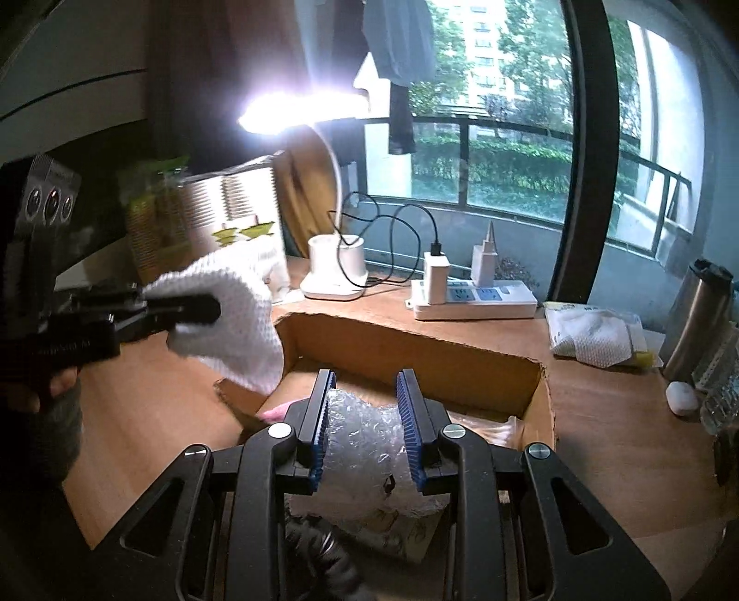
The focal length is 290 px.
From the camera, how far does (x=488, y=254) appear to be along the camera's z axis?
385 mm

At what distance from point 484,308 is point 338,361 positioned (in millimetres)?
215

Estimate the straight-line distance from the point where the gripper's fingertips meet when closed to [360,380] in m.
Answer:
0.17

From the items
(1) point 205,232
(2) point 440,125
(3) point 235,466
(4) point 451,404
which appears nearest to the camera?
(3) point 235,466

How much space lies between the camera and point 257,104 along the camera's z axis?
0.24 meters

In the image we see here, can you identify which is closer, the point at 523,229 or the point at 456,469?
the point at 456,469

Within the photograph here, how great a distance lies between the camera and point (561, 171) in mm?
385

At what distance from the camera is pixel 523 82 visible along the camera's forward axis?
33.2 cm

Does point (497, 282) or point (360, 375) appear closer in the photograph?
point (360, 375)

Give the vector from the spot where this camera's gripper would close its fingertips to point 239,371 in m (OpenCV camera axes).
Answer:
(-0.078, 0.006, 0.030)

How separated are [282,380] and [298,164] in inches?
13.80

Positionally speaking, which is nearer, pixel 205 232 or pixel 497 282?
pixel 205 232

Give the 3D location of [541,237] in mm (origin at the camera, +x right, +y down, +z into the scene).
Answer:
(341, -125, 466)

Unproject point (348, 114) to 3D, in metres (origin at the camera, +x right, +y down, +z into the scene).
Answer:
(-0.019, -0.214, 0.273)

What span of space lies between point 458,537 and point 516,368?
21.0 cm

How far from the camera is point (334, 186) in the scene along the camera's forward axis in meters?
0.45

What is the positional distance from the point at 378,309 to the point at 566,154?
443 mm

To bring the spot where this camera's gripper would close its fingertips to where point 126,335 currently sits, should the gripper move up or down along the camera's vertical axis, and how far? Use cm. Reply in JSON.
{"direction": "up", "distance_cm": 2.1}

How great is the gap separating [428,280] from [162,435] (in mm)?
373

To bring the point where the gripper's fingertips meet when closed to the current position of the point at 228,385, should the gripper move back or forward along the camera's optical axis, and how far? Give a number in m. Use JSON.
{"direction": "forward", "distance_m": 0.092}

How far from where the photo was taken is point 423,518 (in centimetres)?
15.1

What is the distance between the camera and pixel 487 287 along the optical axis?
406 mm

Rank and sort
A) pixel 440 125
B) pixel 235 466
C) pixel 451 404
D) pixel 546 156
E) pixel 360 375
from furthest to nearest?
pixel 440 125 → pixel 546 156 → pixel 360 375 → pixel 451 404 → pixel 235 466

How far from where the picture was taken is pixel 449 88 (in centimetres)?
40.6

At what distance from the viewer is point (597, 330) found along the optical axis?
28.2 centimetres

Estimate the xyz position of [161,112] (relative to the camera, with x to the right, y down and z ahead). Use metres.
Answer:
(-0.410, -0.383, 0.364)

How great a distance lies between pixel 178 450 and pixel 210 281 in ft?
0.67
